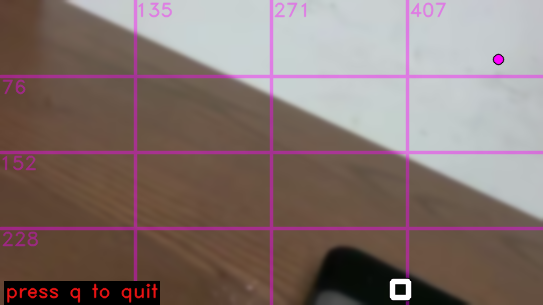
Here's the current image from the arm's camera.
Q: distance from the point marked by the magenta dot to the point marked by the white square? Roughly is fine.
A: about 330 millimetres
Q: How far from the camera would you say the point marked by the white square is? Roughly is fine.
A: about 332 millimetres
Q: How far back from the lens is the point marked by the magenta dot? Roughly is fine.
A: about 512 millimetres
